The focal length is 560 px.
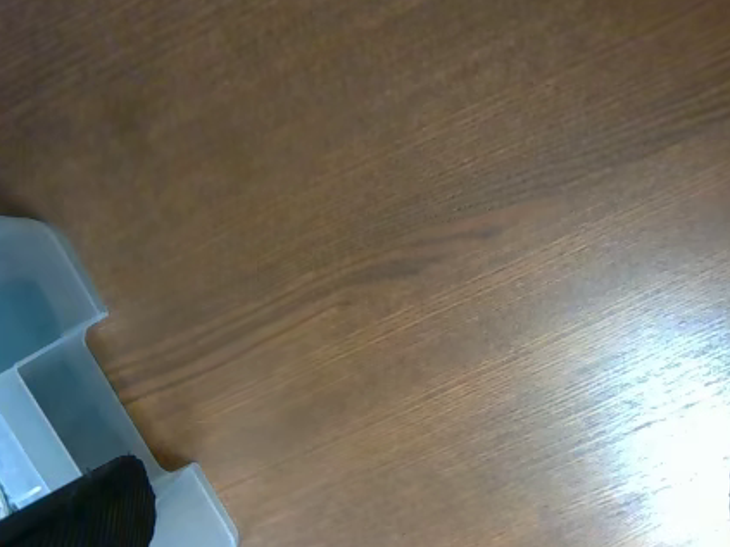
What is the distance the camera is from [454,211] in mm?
325

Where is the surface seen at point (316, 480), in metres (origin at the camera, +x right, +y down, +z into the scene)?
(-0.029, 0.128, 0.349)

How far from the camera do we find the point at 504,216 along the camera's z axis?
323 mm

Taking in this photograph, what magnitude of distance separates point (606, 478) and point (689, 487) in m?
0.055

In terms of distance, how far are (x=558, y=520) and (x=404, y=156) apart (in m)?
0.247

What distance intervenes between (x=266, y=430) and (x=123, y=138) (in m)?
0.189

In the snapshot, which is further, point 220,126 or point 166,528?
point 166,528

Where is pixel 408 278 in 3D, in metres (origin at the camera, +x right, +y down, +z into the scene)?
(0.026, 0.003, 0.331)

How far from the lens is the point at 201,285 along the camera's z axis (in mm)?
338

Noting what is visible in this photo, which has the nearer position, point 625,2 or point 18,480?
point 18,480

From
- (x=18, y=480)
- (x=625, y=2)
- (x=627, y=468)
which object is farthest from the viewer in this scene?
(x=627, y=468)

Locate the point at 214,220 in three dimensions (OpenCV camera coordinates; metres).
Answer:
(-0.086, -0.031, 0.333)

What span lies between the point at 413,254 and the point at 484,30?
13.3 cm

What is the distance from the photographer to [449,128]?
31.9cm

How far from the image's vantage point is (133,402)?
34.9cm

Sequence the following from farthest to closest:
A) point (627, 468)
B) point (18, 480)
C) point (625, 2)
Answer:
point (627, 468)
point (625, 2)
point (18, 480)

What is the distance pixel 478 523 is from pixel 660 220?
8.62 inches

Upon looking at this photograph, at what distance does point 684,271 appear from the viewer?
321mm

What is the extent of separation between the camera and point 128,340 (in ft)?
1.130

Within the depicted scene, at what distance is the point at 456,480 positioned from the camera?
0.344m

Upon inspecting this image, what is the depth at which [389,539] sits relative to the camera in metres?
0.351

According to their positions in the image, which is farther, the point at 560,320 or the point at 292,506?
the point at 292,506

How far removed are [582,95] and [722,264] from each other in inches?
5.24
